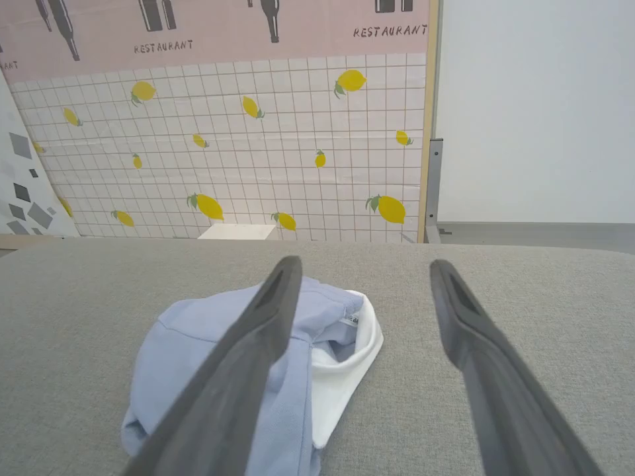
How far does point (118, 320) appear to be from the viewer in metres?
0.37

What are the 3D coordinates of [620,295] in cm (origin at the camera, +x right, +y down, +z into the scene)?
(34.3, 6.5, 32.7)

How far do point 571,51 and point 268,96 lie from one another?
0.83 metres

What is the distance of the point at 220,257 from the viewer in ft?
1.58

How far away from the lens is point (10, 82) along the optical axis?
1040mm

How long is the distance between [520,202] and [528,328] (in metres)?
0.89

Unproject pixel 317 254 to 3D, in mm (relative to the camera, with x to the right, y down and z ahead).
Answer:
(2, 23, 466)

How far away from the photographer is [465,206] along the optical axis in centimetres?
107.5

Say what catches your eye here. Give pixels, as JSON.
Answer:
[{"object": "small label", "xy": [348, 321]}]

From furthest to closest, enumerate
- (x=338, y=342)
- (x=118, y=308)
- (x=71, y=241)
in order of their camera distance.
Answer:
(x=71, y=241) > (x=118, y=308) > (x=338, y=342)

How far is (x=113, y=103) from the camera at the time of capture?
99.9 cm

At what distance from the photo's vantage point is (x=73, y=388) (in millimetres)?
301

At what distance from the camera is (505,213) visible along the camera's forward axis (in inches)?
41.47

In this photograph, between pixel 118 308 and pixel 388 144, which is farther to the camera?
pixel 388 144

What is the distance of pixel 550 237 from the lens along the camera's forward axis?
104.0 centimetres

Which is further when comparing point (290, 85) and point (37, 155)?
point (37, 155)

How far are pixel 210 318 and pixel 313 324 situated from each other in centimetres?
8.8

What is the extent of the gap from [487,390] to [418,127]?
2.835 ft
